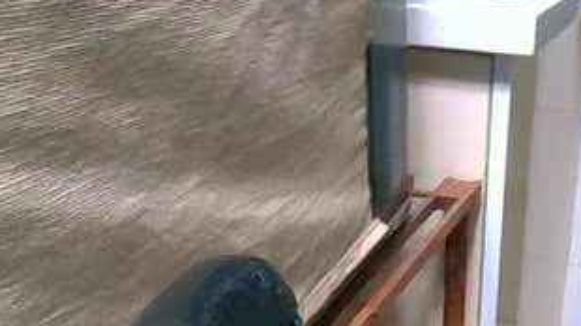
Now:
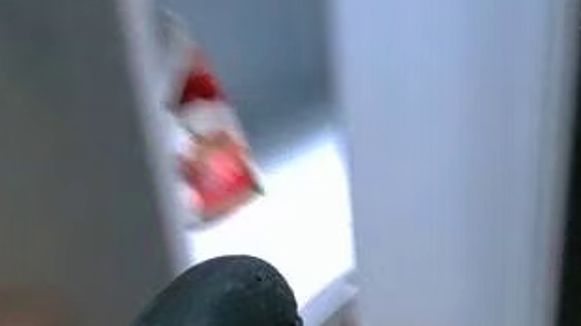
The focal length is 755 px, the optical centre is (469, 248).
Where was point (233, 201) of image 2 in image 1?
hidden
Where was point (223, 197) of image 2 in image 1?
hidden
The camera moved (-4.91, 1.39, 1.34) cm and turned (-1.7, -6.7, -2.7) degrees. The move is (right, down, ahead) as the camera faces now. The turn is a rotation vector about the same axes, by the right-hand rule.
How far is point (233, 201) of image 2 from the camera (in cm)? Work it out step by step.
Match in image 1: hidden, so can't triangulate
Depth by eye ≈ 43.7 cm
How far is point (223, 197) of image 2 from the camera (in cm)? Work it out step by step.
Match in image 1: hidden, so can't triangulate
Depth by eye ≈ 43.1 cm
